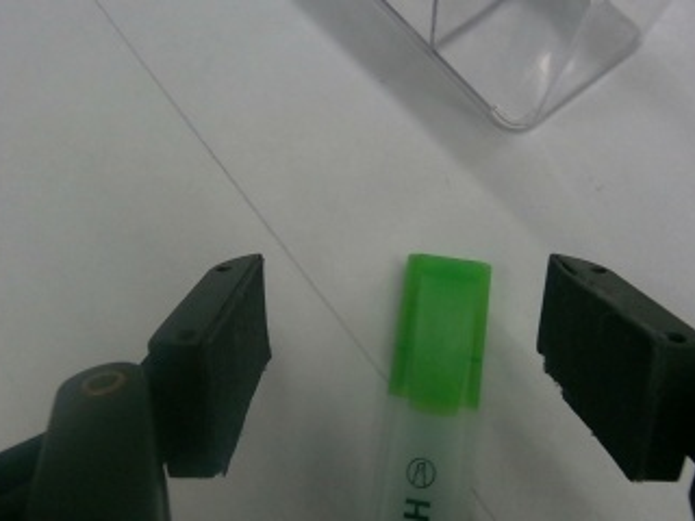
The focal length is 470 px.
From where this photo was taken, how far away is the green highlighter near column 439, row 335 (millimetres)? 124
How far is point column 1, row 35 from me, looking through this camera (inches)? 7.2
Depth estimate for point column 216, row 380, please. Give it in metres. 0.072
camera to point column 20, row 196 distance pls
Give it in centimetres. 16.4
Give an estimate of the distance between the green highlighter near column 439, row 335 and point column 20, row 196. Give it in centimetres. 14.8
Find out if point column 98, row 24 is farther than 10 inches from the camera no
